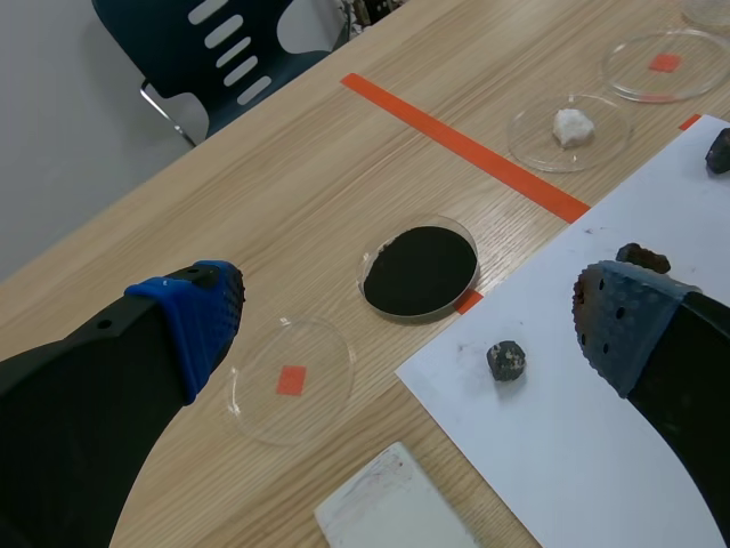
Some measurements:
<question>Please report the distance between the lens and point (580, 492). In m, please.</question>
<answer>0.220 m, roughly.</answer>
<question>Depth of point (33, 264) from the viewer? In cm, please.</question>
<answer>Depth: 48.8 cm.</answer>
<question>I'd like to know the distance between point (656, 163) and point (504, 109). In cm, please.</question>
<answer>Looks like 13.6 cm.</answer>
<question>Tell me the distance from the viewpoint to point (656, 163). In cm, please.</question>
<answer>Close to 31.6 cm.</answer>
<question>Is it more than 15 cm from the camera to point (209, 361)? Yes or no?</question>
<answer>no</answer>
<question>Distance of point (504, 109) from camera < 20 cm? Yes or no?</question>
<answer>no</answer>
